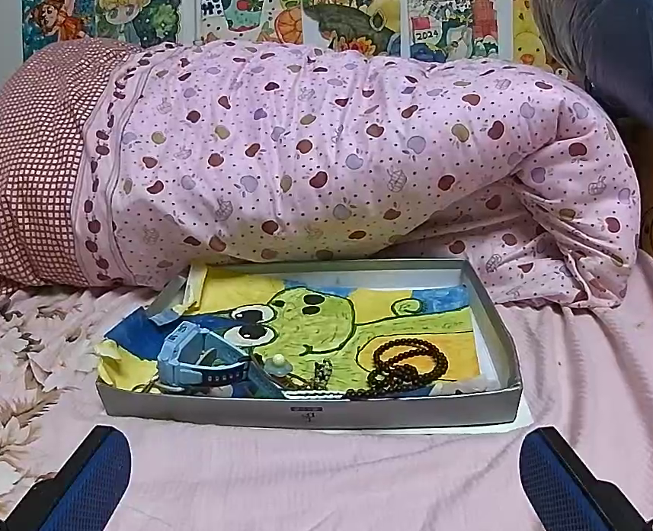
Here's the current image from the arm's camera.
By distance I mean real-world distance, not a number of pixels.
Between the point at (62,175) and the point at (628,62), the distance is 72 centimetres.
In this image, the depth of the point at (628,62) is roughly 45 centimetres.
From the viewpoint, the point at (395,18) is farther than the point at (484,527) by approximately 88 centimetres.
